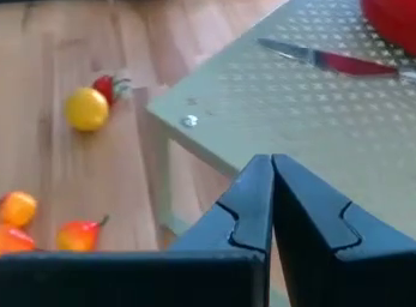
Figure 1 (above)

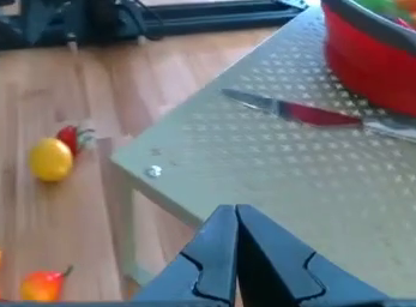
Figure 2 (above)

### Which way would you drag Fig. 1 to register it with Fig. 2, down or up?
down

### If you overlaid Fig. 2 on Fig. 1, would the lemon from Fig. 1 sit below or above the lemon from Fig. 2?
above

